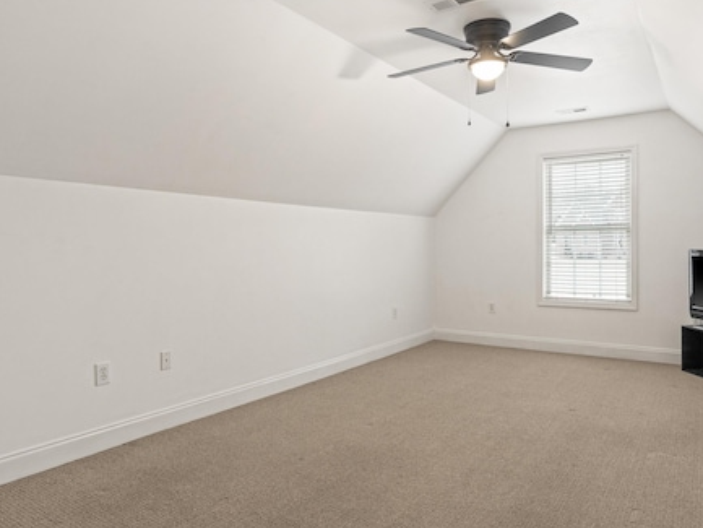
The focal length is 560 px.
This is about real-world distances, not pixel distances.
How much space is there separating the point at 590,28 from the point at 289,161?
231 cm

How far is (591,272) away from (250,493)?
15.0 feet

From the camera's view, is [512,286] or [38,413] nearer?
[38,413]

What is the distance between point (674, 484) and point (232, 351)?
3.07 m

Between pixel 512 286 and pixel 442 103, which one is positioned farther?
pixel 512 286

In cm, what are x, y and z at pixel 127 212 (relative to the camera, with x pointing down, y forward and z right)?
(-33, 368, -140)

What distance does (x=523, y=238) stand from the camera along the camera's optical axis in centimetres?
638

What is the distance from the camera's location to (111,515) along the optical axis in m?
2.69

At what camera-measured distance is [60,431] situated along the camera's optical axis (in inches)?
131

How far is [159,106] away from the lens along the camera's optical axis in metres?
3.28

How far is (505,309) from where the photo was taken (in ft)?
21.3

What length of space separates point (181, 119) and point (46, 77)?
79 centimetres

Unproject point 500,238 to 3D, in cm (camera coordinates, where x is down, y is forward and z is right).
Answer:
(-31, 655, 178)

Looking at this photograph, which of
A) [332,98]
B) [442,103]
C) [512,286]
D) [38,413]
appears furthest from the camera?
[512,286]

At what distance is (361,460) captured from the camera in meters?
3.25

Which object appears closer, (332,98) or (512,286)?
(332,98)

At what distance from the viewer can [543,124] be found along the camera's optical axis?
6.10 m

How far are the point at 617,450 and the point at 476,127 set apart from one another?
3632 millimetres

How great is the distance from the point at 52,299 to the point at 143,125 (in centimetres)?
110

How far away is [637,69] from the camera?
13.7ft

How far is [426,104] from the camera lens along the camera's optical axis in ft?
15.9

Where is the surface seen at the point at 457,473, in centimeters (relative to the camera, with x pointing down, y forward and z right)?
(113, 302, 58)

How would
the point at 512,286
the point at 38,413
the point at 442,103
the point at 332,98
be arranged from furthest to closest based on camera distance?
the point at 512,286 > the point at 442,103 > the point at 332,98 > the point at 38,413
